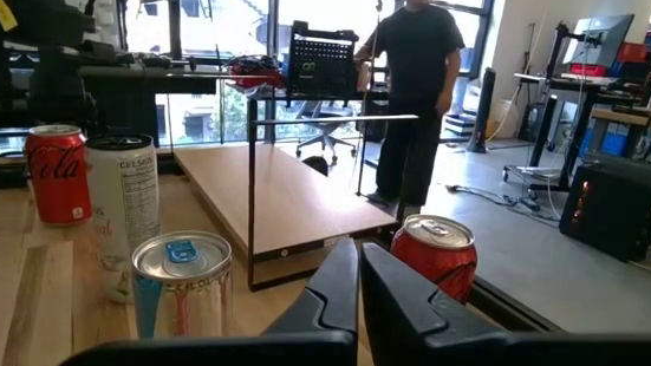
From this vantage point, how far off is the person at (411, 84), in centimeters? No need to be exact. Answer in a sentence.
Seen from the camera, the person at (411, 84) lies at a depth of 219 centimeters.
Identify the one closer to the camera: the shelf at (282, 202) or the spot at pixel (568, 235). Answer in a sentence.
Looking at the shelf at (282, 202) and the spot at pixel (568, 235), what sits nearer the lens is the shelf at (282, 202).
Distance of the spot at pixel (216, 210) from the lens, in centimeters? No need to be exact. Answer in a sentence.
Relative to the camera, the spot at pixel (216, 210) sits at a depth of 49 centimeters.
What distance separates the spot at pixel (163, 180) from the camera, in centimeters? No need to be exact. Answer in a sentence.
Measured from the camera, the spot at pixel (163, 180) is 69 centimeters away.
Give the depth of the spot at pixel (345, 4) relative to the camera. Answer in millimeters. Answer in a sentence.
The spot at pixel (345, 4) lies at roughly 3512 millimeters from the camera.
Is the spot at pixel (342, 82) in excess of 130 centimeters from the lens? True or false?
true
